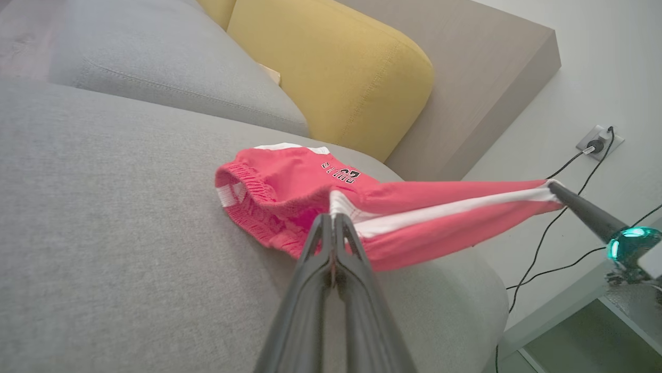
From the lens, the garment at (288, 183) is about 0.22 meters away.
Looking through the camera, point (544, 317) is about 0.81 meters away.
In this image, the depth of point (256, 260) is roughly 0.22 meters.
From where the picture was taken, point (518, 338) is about 0.85 meters away.
